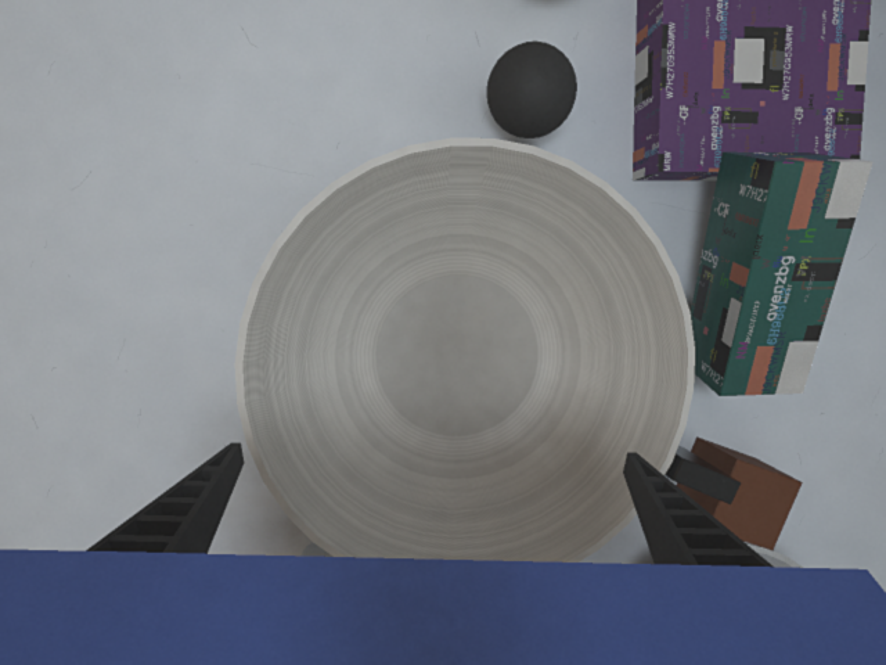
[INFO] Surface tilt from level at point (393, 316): 2°
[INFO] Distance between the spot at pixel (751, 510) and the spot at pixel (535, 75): 0.22 metres
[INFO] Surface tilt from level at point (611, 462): 59°
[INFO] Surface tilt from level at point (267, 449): 67°
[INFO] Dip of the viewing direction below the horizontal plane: 81°
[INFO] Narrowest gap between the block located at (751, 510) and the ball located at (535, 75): 0.17 metres
